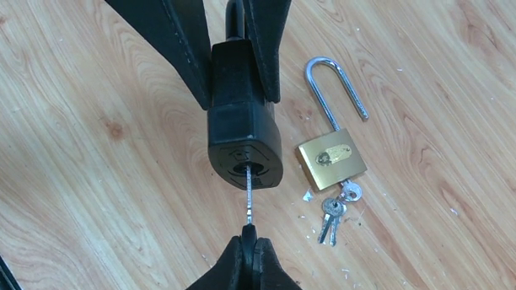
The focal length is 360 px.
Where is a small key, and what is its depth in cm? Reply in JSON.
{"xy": [335, 208], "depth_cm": 33.0}
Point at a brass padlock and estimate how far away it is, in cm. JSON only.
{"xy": [332, 160], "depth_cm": 32.7}
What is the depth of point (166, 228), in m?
0.290
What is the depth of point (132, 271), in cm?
27.5
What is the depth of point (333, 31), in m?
0.389
